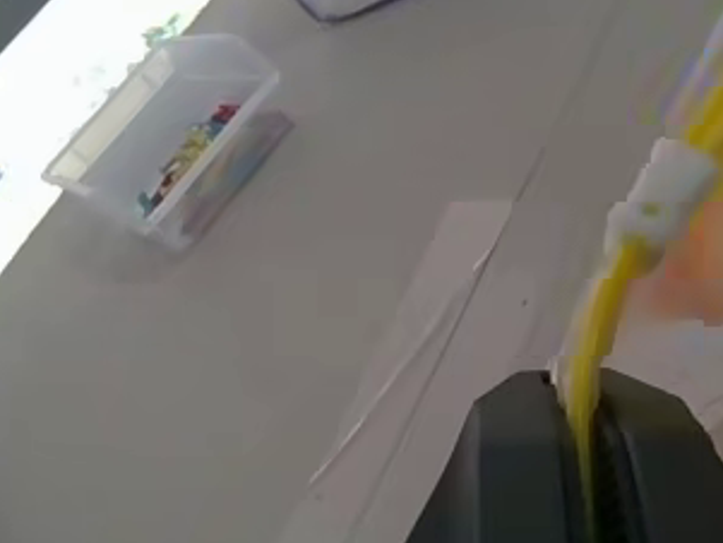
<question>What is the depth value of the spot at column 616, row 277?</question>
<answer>I'd estimate 8.8 cm.</answer>
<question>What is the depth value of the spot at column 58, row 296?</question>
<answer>I'd estimate 53.6 cm.</answer>
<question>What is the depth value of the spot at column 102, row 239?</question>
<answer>I'd estimate 54.9 cm.</answer>
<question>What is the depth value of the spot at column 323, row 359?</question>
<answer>I'd estimate 32.3 cm.</answer>
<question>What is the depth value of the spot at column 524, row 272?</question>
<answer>I'd estimate 28.0 cm.</answer>
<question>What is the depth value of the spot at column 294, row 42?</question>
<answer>I'd estimate 55.7 cm.</answer>
